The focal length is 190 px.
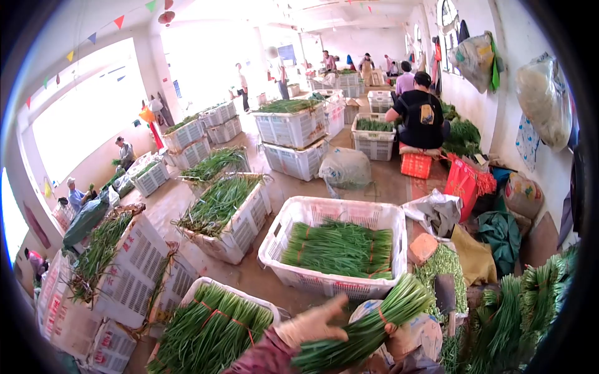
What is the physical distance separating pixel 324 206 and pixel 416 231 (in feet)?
2.514

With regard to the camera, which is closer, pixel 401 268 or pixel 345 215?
pixel 401 268

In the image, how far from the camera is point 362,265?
2.869ft

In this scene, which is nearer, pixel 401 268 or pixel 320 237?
pixel 401 268

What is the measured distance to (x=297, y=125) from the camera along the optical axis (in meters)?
1.533

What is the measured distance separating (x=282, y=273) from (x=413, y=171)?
154.9 cm

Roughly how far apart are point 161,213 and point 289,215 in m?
1.820

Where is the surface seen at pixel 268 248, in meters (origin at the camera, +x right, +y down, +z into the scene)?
(-0.130, 0.307, 0.945)

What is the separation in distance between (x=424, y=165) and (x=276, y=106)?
151.9 centimetres

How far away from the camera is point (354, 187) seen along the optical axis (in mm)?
1667

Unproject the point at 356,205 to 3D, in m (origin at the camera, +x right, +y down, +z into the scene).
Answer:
(0.354, 0.095, 1.043)

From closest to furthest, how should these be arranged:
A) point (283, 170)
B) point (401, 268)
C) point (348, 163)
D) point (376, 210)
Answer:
point (401, 268)
point (376, 210)
point (348, 163)
point (283, 170)

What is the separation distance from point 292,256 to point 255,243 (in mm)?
431

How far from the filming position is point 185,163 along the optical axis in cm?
282.5

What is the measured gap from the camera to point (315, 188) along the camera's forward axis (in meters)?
1.758

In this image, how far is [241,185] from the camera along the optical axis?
1378mm

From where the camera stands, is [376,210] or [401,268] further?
[376,210]

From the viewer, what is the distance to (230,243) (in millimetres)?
1046

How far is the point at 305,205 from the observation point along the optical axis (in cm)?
115.7

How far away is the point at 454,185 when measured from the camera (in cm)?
107.9

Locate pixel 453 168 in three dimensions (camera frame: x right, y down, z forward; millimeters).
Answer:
(1215, -154, 1076)

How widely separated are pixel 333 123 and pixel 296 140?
3.475 feet

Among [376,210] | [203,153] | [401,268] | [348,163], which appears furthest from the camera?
[203,153]
